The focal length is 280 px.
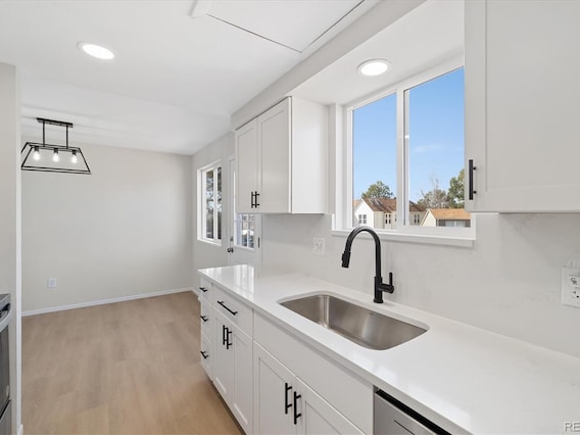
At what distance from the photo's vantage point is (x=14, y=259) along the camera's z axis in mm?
1793

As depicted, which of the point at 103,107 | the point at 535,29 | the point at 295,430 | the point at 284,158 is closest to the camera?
the point at 535,29

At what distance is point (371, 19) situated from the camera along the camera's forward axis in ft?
4.05

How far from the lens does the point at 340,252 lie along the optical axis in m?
1.82

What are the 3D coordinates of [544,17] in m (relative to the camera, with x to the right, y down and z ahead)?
(0.69, -0.54, 0.72)

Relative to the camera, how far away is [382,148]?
1719mm

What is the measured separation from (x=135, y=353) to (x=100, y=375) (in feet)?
1.25

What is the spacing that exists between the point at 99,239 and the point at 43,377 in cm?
229

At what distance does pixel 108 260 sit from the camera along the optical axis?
14.6 ft

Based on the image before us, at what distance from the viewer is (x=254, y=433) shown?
60.3 inches

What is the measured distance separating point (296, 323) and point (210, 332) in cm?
122

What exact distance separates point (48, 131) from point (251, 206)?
10.3 ft

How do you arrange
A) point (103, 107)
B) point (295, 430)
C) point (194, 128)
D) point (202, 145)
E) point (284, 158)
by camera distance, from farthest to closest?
1. point (202, 145)
2. point (194, 128)
3. point (103, 107)
4. point (284, 158)
5. point (295, 430)

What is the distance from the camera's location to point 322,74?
157 cm

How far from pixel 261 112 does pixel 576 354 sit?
214 cm

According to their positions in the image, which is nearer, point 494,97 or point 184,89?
point 494,97

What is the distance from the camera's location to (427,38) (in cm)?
120

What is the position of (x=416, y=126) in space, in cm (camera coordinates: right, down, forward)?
(70, -50, 151)

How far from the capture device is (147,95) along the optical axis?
2.29 meters

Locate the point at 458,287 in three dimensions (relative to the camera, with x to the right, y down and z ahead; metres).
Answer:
(0.74, 0.31, 1.19)

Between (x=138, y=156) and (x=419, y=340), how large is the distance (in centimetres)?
481

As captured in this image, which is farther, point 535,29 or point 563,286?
point 563,286

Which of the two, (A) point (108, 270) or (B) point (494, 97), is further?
(A) point (108, 270)
